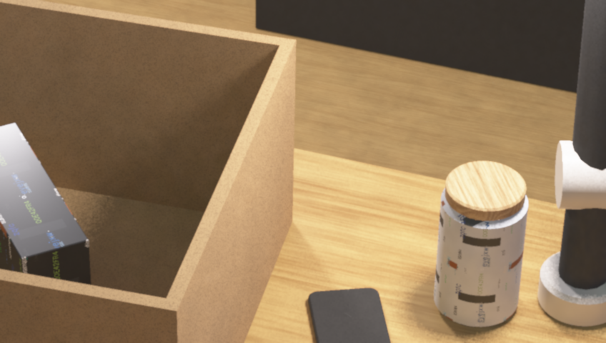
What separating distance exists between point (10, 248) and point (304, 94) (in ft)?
5.521

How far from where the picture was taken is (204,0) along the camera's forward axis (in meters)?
3.827

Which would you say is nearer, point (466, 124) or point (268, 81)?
point (268, 81)

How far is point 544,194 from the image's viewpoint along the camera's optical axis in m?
3.420

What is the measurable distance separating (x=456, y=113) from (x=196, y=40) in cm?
149.9

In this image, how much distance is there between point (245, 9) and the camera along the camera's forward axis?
380.7 centimetres

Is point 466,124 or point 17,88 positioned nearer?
point 17,88

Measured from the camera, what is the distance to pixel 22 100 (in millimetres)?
2220

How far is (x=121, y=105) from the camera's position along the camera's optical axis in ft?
7.195

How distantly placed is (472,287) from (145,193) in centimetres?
36.8

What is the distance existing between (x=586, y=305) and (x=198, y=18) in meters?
1.777

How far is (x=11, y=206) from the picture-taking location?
1.990 m

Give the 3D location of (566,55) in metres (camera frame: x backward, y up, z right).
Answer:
(-3.591, 0.186, 0.423)

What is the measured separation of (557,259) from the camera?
215.2 centimetres

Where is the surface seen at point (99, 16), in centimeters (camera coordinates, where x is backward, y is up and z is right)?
(-213.6, 14.8, -19.4)

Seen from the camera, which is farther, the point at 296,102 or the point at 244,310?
the point at 296,102

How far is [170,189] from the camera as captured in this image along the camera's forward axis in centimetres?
224.3

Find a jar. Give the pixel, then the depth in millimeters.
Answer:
[480,244], 2054 millimeters
